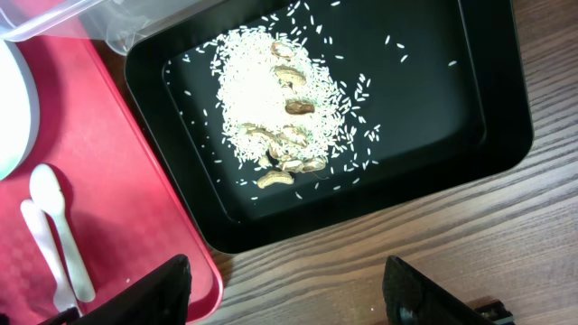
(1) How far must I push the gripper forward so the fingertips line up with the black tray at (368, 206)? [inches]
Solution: 5
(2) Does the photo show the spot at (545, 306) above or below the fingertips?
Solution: below
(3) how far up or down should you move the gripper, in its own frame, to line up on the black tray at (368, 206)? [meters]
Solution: 0.06 down
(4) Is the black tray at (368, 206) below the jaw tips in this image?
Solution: no
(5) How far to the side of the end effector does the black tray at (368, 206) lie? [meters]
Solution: 0.07 to the right
